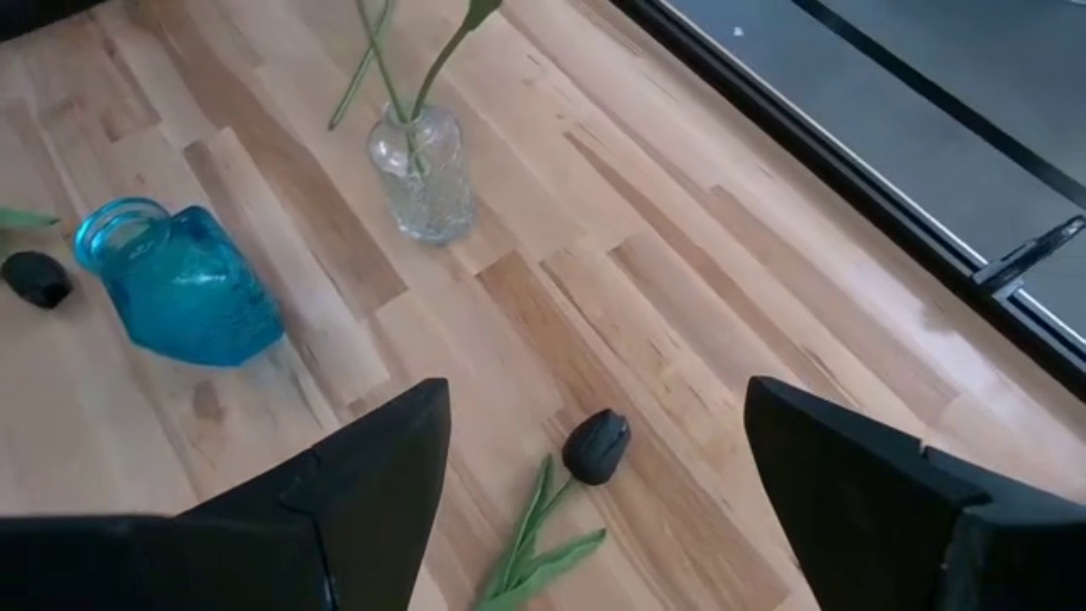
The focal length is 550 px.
> The blue vase near column 194, row 304, length end to end? Answer in inches. Roughly is fine.
5 in.
> How far is the stem near column 462, row 31 to the blue vase near column 194, row 304? Answer in inches. Roughly is fine.
8 in.
> Quick one: depth of the blue vase near column 194, row 304? Answer in inches. Roughly is fine.
12 in.
